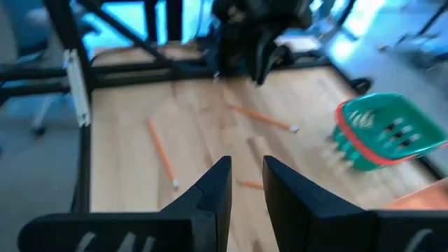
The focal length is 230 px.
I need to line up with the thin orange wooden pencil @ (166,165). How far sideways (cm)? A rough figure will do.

left by 13

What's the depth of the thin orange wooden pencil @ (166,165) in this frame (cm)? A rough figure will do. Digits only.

45

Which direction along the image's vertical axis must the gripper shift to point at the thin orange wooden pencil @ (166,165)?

down

